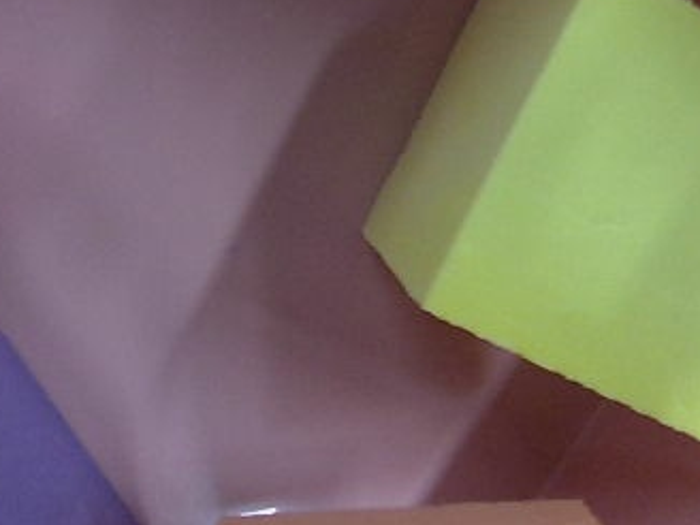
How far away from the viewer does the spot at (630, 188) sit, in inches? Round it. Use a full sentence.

From where the picture was taken, the spot at (630, 188) is about 6 inches away.

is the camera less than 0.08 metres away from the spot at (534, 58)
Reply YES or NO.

NO

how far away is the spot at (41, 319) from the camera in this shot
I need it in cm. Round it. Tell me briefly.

The depth of the spot at (41, 319) is 21 centimetres.

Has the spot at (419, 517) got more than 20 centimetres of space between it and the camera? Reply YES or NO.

NO

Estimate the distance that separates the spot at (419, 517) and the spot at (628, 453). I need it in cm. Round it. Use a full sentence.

A straight line from the spot at (419, 517) to the spot at (628, 453) would be 7 centimetres long.

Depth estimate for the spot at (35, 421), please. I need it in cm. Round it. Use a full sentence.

The spot at (35, 421) has a depth from the camera of 21 centimetres.

